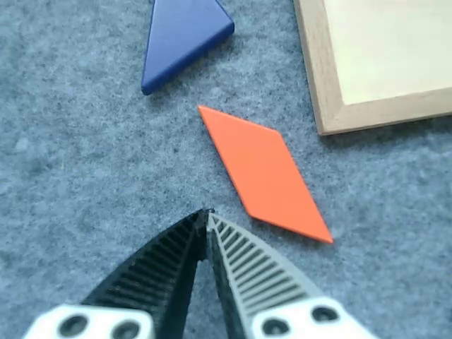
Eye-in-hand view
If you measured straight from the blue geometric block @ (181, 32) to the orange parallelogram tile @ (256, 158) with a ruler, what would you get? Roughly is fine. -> ~6cm.
